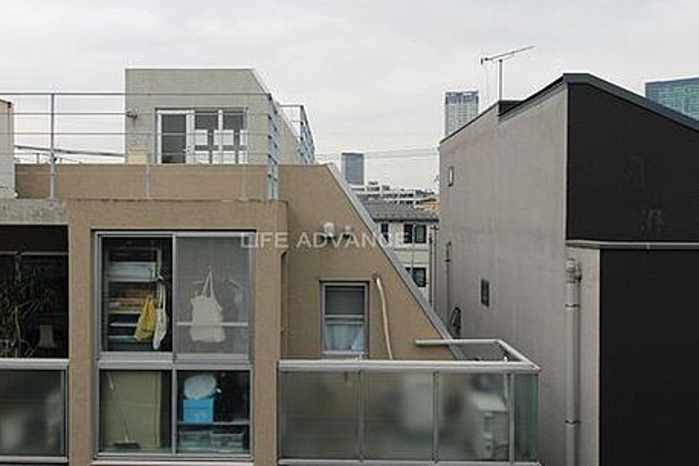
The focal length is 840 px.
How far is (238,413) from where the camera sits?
27.0 ft

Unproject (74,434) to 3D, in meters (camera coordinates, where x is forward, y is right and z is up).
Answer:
(8.13, -2.70, -1.98)

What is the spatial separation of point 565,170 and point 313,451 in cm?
423

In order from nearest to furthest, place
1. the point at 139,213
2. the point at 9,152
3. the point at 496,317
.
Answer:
the point at 139,213, the point at 9,152, the point at 496,317

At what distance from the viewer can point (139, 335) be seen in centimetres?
819

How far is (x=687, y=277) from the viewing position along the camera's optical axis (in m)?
8.66

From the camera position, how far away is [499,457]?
8.39 meters

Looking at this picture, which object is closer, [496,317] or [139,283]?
[139,283]

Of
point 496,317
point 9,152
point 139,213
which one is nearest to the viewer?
point 139,213

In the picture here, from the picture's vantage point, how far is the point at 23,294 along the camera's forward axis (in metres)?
9.26

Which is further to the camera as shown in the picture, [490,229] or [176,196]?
[490,229]

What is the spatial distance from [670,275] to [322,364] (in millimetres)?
3679

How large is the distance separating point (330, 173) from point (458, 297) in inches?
329

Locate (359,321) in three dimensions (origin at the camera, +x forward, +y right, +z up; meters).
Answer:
(9.92, 0.12, -1.05)

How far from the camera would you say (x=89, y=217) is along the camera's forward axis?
8041 millimetres

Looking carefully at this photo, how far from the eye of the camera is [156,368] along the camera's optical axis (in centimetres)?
813

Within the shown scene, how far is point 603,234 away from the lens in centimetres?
952

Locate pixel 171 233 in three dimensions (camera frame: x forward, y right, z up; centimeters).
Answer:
(807, -172, 0)

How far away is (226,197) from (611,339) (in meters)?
4.55

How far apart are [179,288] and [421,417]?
274cm

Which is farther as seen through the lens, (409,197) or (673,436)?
(409,197)

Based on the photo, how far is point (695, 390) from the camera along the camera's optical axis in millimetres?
8638

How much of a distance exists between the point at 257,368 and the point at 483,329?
7.26 metres
